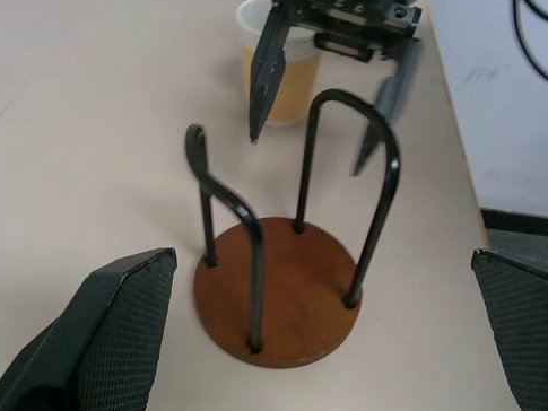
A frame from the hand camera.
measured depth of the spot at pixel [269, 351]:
24.9 centimetres
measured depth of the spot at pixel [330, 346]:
25.2 centimetres
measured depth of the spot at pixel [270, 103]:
25.3 centimetres
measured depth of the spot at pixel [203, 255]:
28.4 centimetres
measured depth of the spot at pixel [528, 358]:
7.9 centimetres
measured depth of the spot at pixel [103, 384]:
6.5 centimetres
